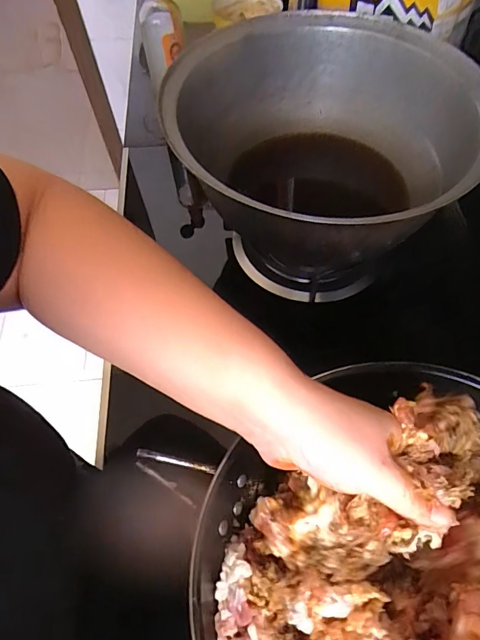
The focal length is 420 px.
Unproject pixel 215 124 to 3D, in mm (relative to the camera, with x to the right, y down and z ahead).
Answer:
(-31, -260, 585)

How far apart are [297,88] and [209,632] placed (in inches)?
24.63

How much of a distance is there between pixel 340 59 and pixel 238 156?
18.3 cm

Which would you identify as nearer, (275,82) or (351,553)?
(351,553)

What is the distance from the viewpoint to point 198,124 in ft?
1.877

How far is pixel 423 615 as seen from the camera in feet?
0.798

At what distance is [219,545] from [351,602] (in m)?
0.107

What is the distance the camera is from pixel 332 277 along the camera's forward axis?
579 mm

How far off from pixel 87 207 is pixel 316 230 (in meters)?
0.196

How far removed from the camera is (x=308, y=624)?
0.230 m

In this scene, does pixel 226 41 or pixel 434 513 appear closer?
pixel 434 513

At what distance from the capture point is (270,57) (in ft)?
1.868

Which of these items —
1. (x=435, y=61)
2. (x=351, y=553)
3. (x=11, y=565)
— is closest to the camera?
(x=11, y=565)

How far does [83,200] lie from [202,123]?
35.1 centimetres

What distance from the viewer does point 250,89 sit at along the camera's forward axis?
0.585 m

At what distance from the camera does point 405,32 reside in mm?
520

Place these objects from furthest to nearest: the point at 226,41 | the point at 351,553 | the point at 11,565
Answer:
the point at 226,41 > the point at 351,553 > the point at 11,565

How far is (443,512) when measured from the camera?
212 millimetres

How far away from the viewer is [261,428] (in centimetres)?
22.4

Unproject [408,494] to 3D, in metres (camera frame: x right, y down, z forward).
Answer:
(0.090, 0.093, 0.209)

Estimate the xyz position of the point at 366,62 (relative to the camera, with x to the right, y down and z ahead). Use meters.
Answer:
(0.166, -0.331, 0.556)

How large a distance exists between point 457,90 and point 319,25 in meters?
0.203

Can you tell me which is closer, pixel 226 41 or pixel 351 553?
pixel 351 553
